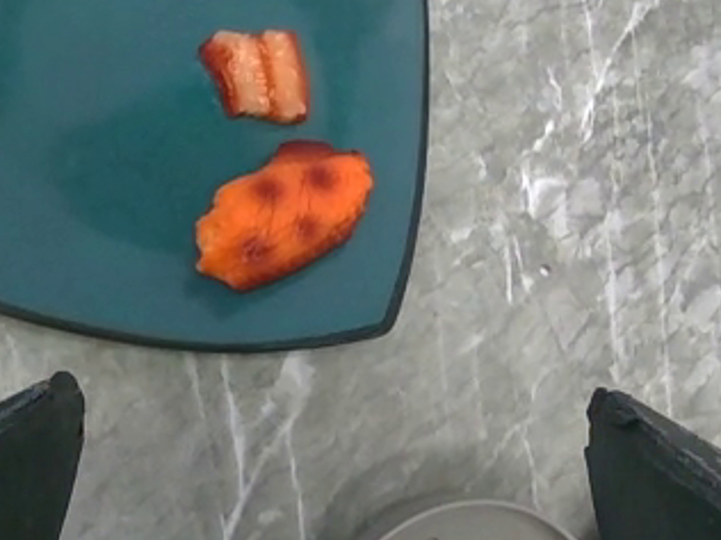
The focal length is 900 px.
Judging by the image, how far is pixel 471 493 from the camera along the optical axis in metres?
0.36

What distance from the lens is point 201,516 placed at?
1.049 feet

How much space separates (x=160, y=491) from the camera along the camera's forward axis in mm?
316

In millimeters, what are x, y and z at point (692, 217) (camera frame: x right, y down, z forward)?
(159, -25, 427)

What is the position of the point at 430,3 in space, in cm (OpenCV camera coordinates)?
(3.0, -11.5, 38.9)

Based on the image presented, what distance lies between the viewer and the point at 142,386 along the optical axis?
319mm

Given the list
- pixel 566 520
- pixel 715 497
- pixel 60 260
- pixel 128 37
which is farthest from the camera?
pixel 566 520

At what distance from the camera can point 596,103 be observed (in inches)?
16.36

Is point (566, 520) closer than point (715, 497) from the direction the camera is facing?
No

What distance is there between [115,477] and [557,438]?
18.4 cm

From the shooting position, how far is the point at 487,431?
0.37 m

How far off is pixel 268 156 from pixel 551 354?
0.491ft

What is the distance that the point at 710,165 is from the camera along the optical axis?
1.432 ft

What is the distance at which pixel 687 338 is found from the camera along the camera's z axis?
415 millimetres

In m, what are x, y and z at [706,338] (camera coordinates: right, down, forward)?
(0.163, 0.032, 0.419)

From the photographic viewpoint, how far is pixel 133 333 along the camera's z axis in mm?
303

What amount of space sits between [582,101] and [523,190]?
0.06m

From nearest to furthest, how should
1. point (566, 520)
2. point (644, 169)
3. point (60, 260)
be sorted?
1. point (60, 260)
2. point (566, 520)
3. point (644, 169)

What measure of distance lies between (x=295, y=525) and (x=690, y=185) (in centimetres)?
24.8

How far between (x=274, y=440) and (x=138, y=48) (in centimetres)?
15.2

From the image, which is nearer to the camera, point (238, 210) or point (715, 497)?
point (715, 497)

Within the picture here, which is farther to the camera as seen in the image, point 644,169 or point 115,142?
point 644,169

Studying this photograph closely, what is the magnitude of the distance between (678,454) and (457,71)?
300 millimetres
